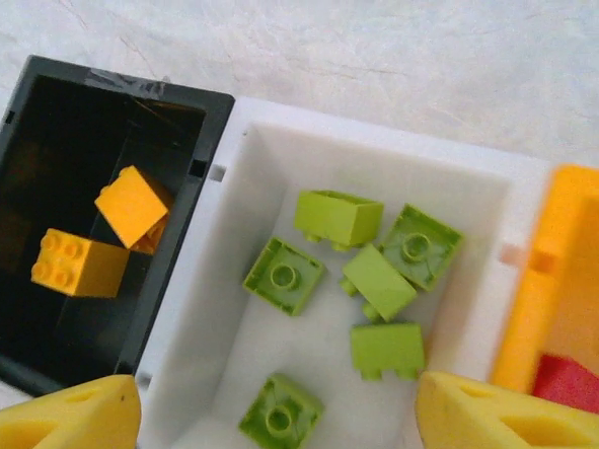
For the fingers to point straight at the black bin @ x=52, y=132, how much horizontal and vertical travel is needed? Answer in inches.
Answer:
Aligning the claw with the black bin @ x=52, y=132 in the end effector's frame takes 4.7 inches left and 1.3 inches up.
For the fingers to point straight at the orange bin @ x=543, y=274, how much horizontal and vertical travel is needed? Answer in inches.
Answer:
Aligning the claw with the orange bin @ x=543, y=274 in the end effector's frame takes 3.4 inches right and 0.3 inches up.
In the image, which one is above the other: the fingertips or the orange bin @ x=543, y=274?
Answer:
The orange bin @ x=543, y=274 appears above the fingertips in the image.
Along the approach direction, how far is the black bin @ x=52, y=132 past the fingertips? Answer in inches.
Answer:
The along-axis distance from the fingertips to the black bin @ x=52, y=132 works out to 5.9 inches.
